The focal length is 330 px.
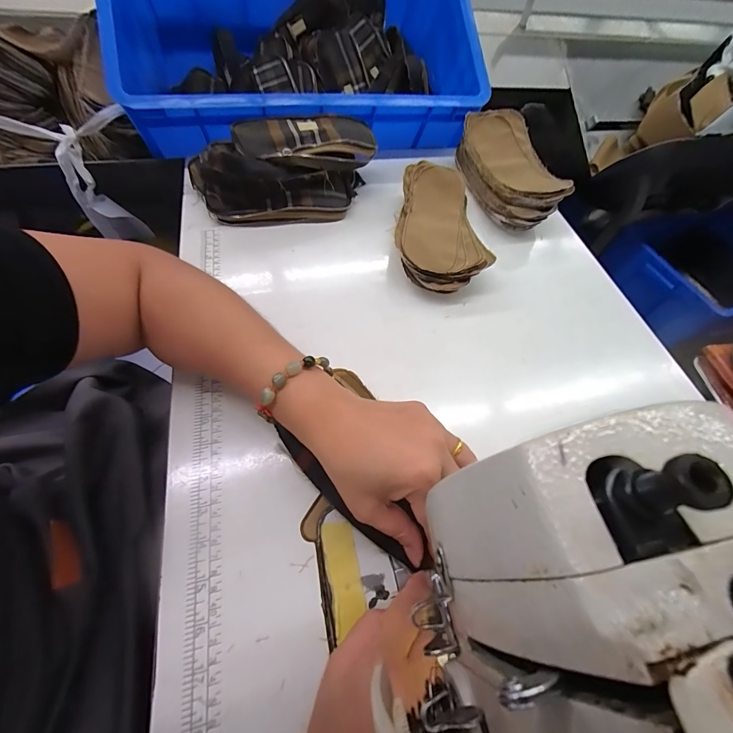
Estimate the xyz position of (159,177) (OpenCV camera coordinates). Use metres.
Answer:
(-0.314, -0.286, 0.507)

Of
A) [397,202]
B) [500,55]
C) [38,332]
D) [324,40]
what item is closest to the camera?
[38,332]

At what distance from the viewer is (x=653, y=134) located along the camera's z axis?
2.398 ft

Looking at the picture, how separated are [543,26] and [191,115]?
0.874m

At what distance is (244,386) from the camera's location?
281 mm

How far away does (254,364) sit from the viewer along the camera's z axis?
255 millimetres

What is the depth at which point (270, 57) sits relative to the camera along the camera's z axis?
56.6cm

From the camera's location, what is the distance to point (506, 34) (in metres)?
0.780

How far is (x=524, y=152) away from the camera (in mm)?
496

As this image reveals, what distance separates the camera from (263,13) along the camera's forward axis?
2.465 ft

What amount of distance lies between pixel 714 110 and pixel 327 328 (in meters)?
0.934

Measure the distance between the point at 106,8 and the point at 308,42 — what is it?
295 mm

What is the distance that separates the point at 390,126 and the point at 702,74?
2.415 ft

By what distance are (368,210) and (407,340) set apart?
19.4 cm

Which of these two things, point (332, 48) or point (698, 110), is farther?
point (698, 110)

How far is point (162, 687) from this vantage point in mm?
214

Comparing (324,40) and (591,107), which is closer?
(324,40)

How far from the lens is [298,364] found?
25.4 centimetres

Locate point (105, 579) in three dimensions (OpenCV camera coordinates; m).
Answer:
(-0.241, 0.196, 0.309)

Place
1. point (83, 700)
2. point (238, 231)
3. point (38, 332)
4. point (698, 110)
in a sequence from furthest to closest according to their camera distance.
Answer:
point (698, 110)
point (238, 231)
point (83, 700)
point (38, 332)

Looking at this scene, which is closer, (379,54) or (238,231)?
(238,231)

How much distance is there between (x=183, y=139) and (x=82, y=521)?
496mm

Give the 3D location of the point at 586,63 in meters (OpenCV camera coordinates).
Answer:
(0.495, -0.682, 0.753)
